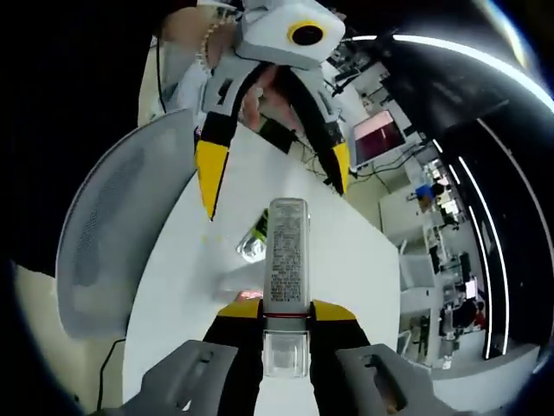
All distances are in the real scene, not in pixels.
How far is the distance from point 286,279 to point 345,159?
122mm

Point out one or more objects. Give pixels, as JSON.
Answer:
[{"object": "clear squarish cap", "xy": [285, 354]}]

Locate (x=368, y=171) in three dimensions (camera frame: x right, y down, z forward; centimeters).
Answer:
(163.2, -91.3, 336.7)

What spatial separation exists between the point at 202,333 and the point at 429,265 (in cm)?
184.0

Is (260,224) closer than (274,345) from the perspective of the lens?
No

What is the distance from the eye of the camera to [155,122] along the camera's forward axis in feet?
0.72

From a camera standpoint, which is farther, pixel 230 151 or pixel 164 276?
pixel 230 151

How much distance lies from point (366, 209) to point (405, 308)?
5.308 feet

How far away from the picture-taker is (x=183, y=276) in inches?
12.52

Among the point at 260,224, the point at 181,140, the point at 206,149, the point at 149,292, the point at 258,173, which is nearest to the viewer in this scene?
the point at 206,149

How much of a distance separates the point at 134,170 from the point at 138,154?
28 mm

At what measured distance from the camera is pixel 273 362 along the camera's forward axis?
0.08 meters

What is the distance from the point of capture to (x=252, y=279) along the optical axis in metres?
0.26

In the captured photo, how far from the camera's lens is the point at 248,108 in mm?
184

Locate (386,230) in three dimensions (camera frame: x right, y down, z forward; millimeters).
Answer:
(1612, 224, 2670)

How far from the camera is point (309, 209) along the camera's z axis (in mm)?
634

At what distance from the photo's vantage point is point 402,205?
256.7 centimetres

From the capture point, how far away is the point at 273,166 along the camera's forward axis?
598 millimetres
